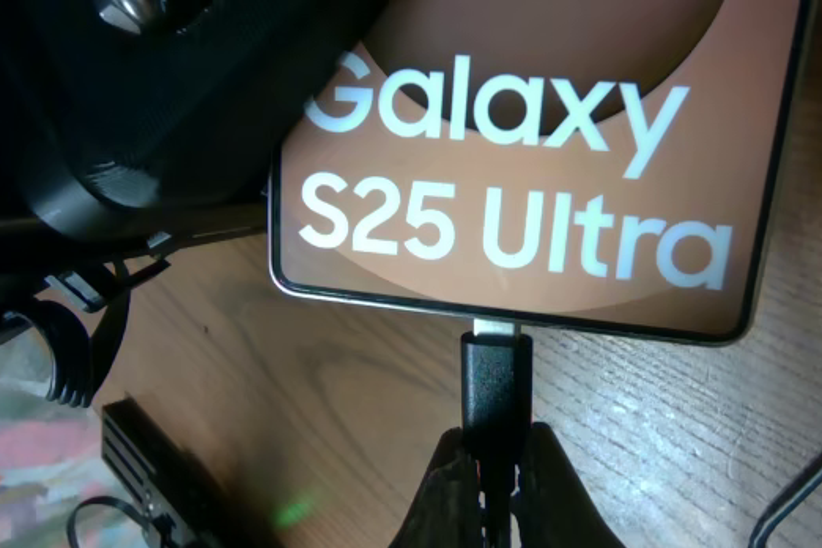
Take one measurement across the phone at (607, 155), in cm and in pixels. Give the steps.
Real size ≈ 6.9 cm
Edges: (301, 122), (775, 174)
Size in the image = √((775 - 301)² + (174 - 122)²) = 477 px
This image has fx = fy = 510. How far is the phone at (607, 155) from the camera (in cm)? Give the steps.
Depth = focal length × real size / size in the image = 510 × 6.9 / 477 = 7.4 cm
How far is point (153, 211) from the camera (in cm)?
6.6
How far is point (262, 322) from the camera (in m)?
0.33
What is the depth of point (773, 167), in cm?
7.2
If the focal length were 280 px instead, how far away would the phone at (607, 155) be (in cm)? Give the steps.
Depth = focal length × real size / size in the image = 280 × 6.9 / 477 = 4.1 cm
